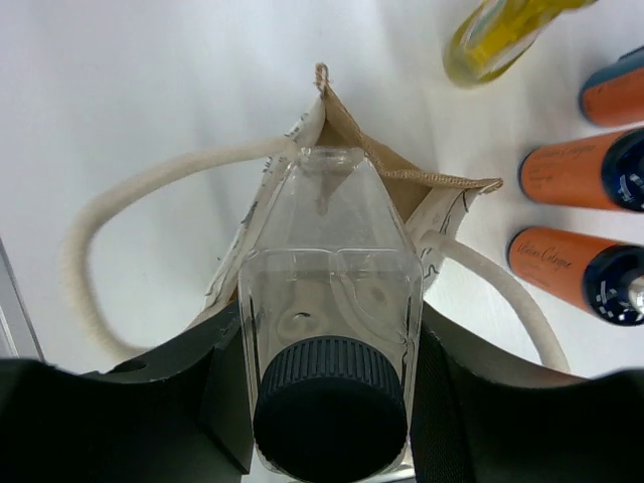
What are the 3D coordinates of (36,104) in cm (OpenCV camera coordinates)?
(-28.8, -13.7, 38.6)

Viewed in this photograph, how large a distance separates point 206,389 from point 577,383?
0.065 m

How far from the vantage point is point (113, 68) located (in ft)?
1.240

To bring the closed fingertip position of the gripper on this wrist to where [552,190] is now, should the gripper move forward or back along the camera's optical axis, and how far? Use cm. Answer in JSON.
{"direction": "forward", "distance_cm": 17.2}

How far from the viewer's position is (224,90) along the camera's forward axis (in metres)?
0.376

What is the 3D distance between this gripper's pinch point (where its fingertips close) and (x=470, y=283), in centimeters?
28.4

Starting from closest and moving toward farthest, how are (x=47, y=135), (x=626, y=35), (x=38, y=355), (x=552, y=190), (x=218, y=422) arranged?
(x=218, y=422), (x=552, y=190), (x=626, y=35), (x=47, y=135), (x=38, y=355)

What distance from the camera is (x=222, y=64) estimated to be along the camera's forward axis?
0.373m

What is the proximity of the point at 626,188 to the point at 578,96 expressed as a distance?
0.547 feet

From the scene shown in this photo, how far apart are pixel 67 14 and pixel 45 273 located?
0.846 ft

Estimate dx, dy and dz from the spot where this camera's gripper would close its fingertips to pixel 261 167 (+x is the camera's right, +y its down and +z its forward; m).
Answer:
(-0.066, -0.092, 0.237)

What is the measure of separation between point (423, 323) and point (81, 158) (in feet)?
1.345

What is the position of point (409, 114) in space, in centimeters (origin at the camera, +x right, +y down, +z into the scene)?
(7.8, -12.2, 37.3)

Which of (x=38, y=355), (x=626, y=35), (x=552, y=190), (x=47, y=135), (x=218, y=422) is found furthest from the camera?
(x=38, y=355)

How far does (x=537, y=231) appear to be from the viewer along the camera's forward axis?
0.355 meters

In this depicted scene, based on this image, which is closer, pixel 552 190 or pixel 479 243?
pixel 552 190

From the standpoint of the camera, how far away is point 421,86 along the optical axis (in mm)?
369

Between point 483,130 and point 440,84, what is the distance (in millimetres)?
60

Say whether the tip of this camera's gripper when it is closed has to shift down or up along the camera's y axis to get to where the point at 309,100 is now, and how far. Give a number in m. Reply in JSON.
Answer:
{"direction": "up", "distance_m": 0.155}

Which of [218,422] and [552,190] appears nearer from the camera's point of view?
[218,422]

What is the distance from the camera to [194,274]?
403 millimetres

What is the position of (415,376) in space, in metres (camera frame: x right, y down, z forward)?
(0.025, 0.038, 0.111)

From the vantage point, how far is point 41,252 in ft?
1.333

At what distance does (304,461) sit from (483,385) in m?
0.048

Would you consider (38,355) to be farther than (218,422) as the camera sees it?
Yes

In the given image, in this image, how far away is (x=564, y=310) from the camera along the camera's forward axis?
0.393 metres

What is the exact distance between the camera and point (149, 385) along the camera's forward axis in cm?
5.6
